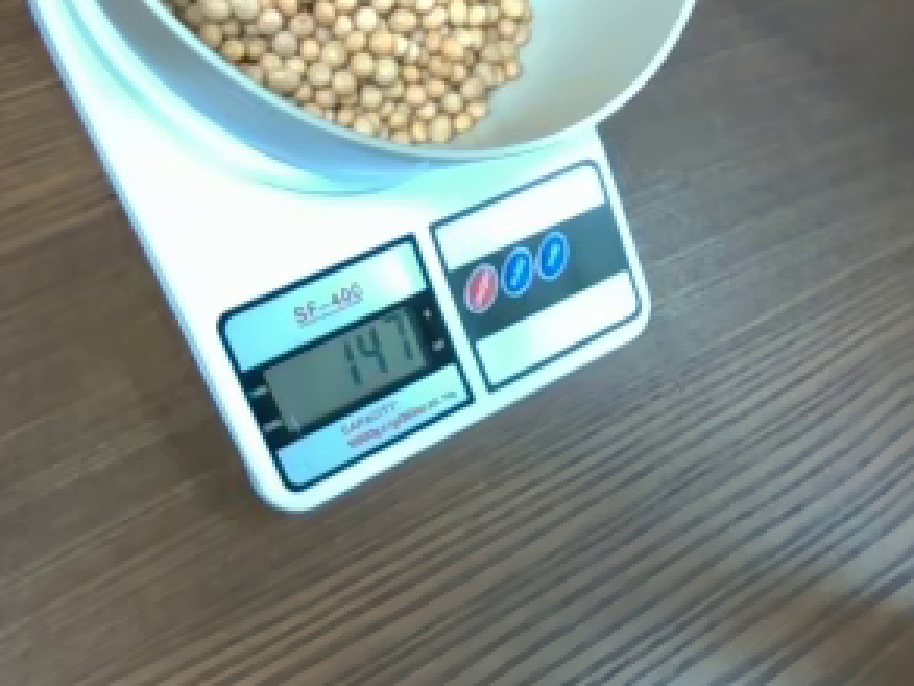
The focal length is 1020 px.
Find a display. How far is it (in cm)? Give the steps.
Pixel: (370, 358)
Opposite edges: (276, 403), (418, 337)
Span in pixels = √((418 − 276)² + (403 − 337)²) = 157 px
True span ≈ 4.8 cm
Distance = focal length × true span ÷ span in pixels = 1020 × 4.8 ÷ 157 = 31.2 cm
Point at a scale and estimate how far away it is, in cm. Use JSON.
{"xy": [399, 305], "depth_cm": 30.3}
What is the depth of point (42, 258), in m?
0.280
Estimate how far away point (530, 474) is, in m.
0.344
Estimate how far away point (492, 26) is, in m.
0.285
